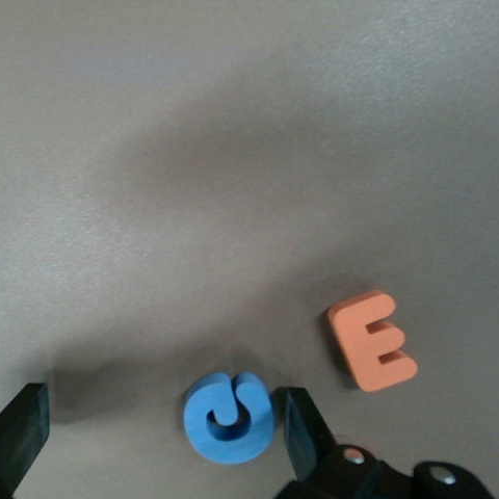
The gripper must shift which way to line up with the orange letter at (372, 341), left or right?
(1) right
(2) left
(1) right
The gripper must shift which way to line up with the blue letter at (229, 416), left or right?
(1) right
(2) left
(1) right
